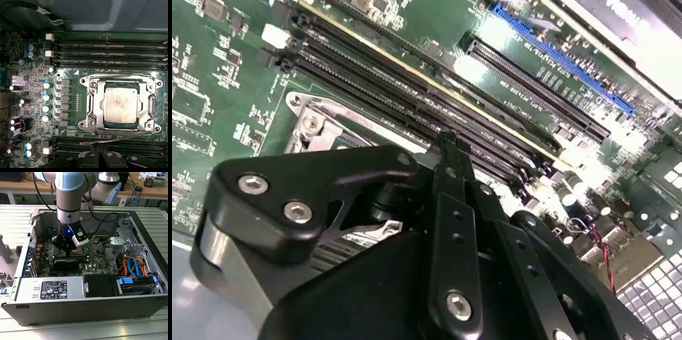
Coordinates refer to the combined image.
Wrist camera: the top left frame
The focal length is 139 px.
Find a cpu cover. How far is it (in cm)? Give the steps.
Position in the image: (95, 105)
Edge pixels: (87, 103), (154, 104)
Size in the image = sqrt((154 - 87)^2 + (104 - 103)^2) = 67 px
Real size ≈ 8.2 cm
Depth = focal length * real size / size in the image = 139 * 8.2 / 67 = 17.0 cm
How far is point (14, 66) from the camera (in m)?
0.181
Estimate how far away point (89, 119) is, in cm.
17.1
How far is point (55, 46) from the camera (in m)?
0.165
